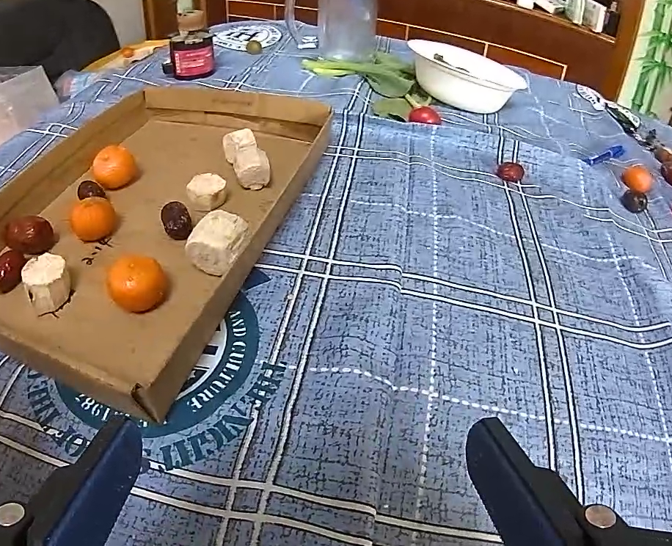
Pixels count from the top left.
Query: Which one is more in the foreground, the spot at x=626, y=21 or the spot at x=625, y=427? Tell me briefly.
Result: The spot at x=625, y=427.
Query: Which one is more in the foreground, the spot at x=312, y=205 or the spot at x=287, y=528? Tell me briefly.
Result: The spot at x=287, y=528.
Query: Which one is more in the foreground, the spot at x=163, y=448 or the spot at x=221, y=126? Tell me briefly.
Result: The spot at x=163, y=448.
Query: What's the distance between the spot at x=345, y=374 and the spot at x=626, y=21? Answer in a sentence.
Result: That's roughly 42.9 in.
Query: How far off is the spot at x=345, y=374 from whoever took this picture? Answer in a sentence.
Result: The spot at x=345, y=374 sits about 8.9 in away.
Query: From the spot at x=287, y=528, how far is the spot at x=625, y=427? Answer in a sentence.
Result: It's about 7.7 in.
